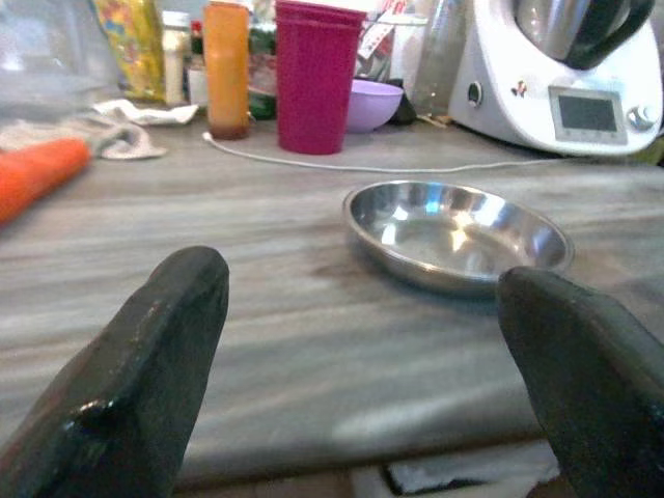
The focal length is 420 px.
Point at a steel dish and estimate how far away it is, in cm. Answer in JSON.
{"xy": [457, 233], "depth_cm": 33.1}
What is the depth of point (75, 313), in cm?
22.0
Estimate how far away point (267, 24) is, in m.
0.623
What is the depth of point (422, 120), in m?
0.758
